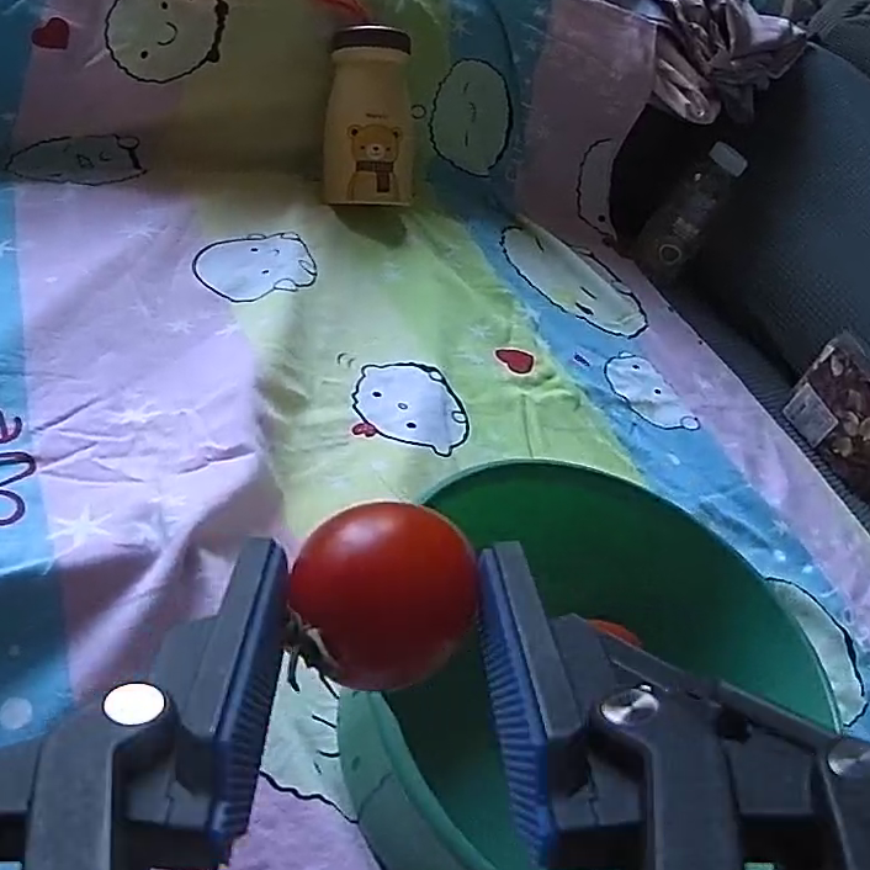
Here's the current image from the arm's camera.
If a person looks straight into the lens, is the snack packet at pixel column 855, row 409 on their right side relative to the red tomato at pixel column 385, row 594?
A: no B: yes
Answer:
A
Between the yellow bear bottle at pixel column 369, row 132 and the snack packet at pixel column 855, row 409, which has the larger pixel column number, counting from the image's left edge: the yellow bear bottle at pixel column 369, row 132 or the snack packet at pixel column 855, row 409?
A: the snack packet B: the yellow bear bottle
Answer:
A
